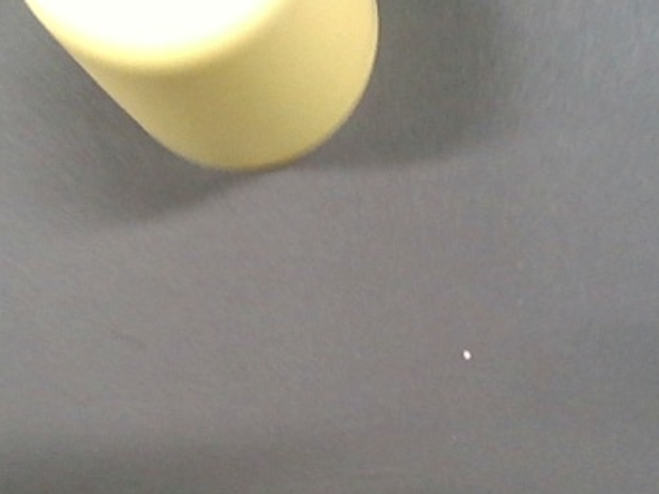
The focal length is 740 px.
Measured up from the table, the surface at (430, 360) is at 0 centimetres.
